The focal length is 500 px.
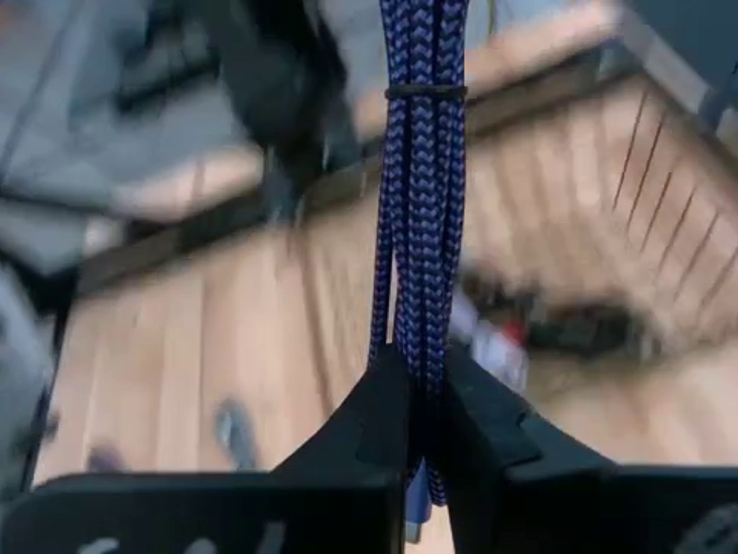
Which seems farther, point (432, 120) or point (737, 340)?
point (737, 340)

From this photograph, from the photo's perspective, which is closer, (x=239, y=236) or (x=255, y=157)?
(x=239, y=236)

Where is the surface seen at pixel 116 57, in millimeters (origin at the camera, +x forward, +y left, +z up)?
(855, 430, 373)

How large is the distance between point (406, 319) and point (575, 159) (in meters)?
0.471

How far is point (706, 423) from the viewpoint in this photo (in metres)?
0.338

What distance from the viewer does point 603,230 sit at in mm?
446

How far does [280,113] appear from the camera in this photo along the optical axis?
1.583 feet

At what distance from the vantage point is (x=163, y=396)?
51.4 centimetres

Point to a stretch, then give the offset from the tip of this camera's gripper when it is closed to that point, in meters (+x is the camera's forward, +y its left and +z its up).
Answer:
(420, 330), offset (-0.017, 0.002, 0.009)

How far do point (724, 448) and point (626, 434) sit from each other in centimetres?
5.9

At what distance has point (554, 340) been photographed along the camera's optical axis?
0.389m

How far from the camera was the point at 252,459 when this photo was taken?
1.424 feet

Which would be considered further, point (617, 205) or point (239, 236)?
point (239, 236)

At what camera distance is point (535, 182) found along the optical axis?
1.648 feet

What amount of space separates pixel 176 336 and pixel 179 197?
231 mm

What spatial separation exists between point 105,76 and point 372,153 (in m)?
0.552

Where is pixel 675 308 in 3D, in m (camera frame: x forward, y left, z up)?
(0.387, -0.239, -0.025)

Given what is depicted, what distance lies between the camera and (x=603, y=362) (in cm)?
38.2
